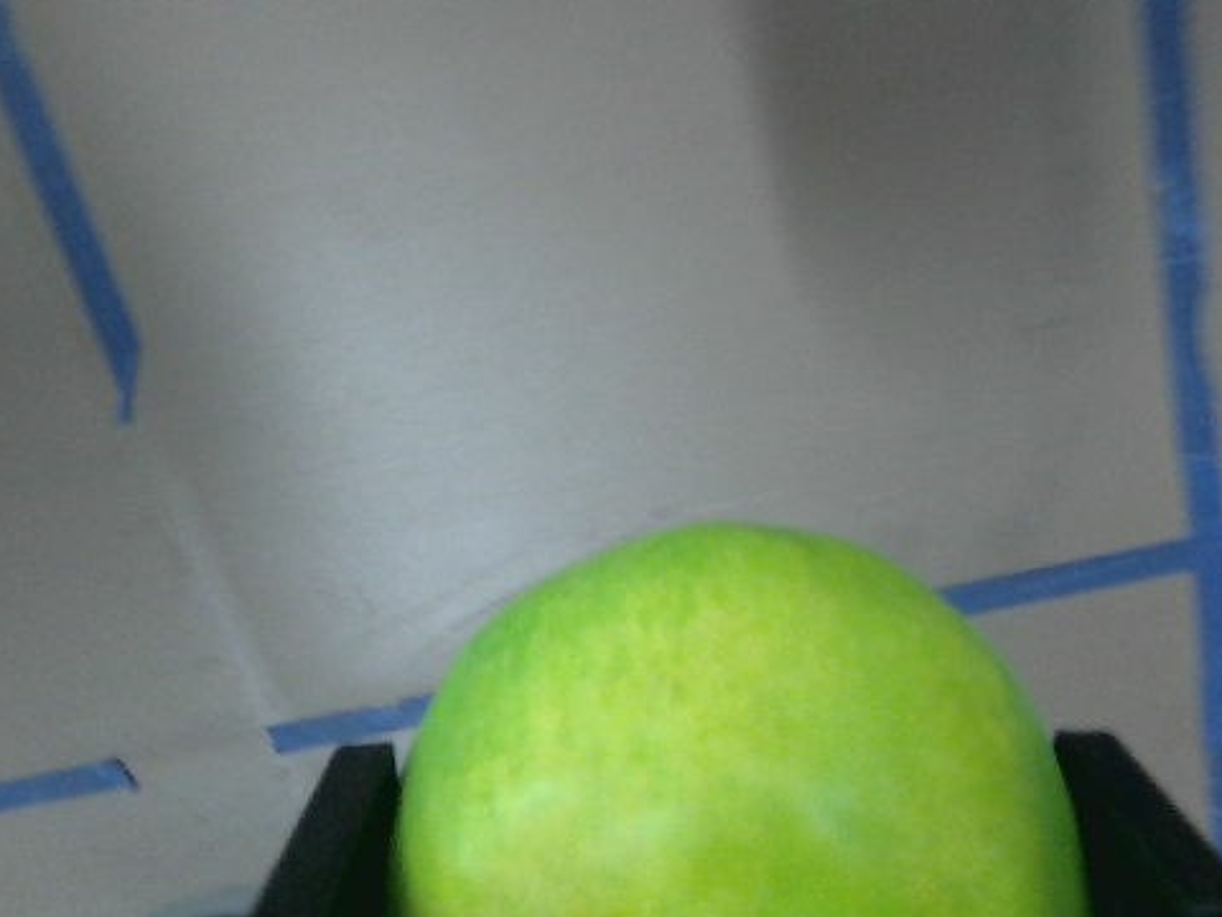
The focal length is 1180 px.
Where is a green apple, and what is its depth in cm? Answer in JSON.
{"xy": [731, 742], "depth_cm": 12.2}
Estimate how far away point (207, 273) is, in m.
0.276
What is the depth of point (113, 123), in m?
0.264
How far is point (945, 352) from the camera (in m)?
0.276
